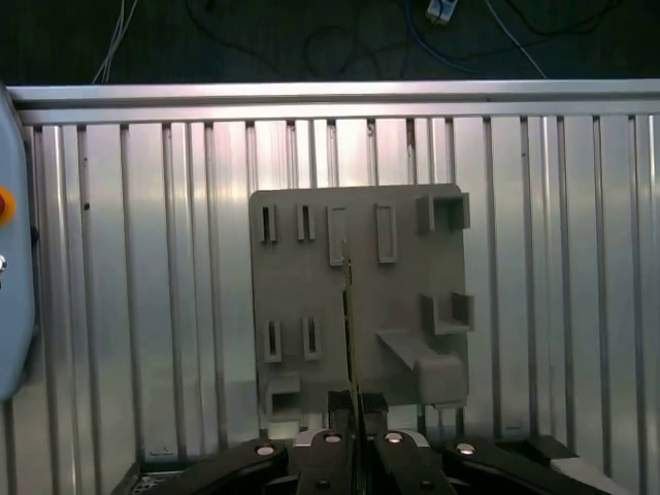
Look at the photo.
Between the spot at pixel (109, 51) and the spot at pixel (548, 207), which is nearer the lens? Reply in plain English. The spot at pixel (548, 207) is closer.
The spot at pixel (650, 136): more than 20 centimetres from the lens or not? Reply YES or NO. YES
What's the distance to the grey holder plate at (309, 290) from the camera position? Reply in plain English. It's 39 centimetres away.
